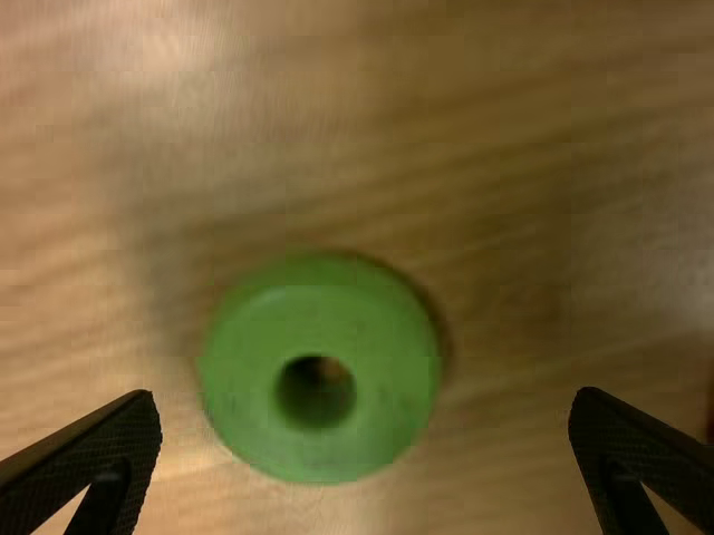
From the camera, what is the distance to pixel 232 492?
12.1 cm

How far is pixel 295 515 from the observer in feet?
0.41

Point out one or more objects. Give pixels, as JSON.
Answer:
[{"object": "light green ring", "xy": [258, 412]}]

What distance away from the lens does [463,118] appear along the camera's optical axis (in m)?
0.09

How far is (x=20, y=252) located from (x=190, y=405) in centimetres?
5.4

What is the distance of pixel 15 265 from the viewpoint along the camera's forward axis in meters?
0.10

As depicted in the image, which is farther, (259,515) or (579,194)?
(259,515)

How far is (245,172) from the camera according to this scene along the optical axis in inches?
3.78

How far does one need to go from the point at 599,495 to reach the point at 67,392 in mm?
123

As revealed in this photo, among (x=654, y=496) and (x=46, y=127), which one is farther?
(x=654, y=496)

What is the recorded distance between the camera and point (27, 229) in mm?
99

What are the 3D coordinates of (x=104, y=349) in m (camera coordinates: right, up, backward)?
(-0.064, -0.021, -0.108)

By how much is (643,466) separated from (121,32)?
0.12 metres

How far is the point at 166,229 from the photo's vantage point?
0.10 meters

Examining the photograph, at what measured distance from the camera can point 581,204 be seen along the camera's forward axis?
0.324 feet

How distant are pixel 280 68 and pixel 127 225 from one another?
0.05 m

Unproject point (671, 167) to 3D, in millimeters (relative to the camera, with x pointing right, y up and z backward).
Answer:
(69, 22, -96)

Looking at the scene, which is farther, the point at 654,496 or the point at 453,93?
the point at 654,496
